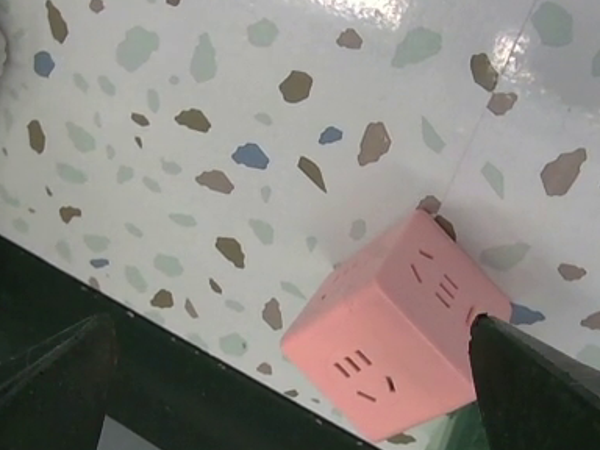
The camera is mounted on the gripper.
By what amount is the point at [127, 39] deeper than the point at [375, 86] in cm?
4.1 cm
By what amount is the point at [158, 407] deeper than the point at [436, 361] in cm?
19.2 cm
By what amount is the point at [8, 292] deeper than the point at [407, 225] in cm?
18.2 cm
